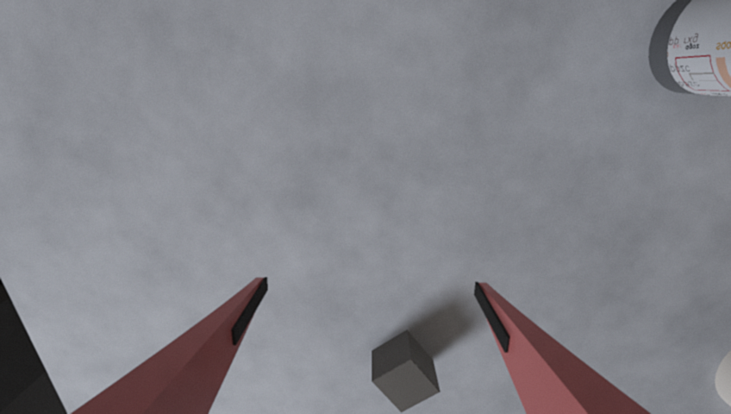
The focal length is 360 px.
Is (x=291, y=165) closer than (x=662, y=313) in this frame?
Yes

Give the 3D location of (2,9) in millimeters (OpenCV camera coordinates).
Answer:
(-218, -119, 214)

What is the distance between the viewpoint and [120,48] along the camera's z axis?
0.220 meters

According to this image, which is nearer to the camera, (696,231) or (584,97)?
(584,97)

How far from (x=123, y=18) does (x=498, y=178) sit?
0.257 metres

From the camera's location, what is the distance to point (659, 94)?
0.225 metres

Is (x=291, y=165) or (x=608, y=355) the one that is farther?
(x=608, y=355)

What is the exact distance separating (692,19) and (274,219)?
0.888 ft

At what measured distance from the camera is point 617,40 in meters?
0.215

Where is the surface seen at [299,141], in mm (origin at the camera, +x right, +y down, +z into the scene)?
(-44, -44, 238)

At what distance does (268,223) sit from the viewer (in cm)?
25.9

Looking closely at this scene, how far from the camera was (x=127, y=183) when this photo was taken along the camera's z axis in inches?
9.84

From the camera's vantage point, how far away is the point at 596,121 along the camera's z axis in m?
0.231

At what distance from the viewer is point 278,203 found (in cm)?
25.4

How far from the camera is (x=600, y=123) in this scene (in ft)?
0.759

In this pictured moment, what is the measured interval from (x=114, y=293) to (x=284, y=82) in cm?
21.6

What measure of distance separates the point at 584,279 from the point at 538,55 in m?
0.168
